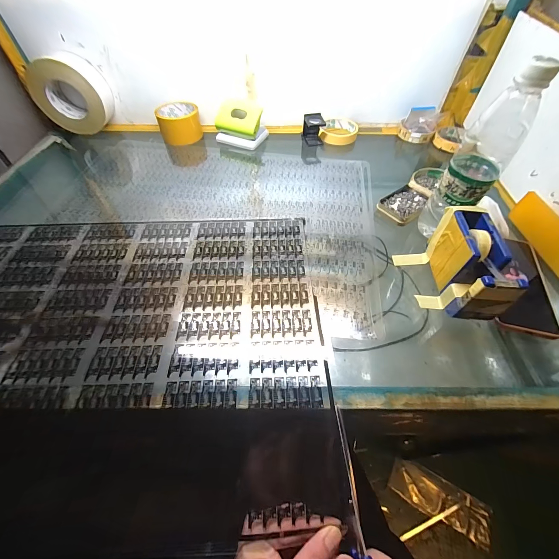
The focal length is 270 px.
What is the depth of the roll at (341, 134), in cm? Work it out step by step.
Opposite edges: (319, 132), (358, 132)
Actual span: about 9.1 cm
Apparent span = 358 - 319 = 39 px
Distance = focal length * actual span / apparent span = 270 * 9.1 / 39 = 63.0 cm
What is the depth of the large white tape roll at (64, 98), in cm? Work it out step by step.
Opposite edges: (28, 93), (113, 93)
Actual span: about 17.9 cm
Apparent span = 113 - 28 = 85 px
Distance = focal length * actual span / apparent span = 270 * 17.9 / 85 = 56.9 cm
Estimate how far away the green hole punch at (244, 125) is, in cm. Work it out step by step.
Opposite edges: (216, 129), (268, 130)
Actual span: about 11.3 cm
Apparent span = sqrt((268 - 216)^2 + (130 - 129)^2) = 52 px
Distance = focal length * actual span / apparent span = 270 * 11.3 / 52 = 58.7 cm
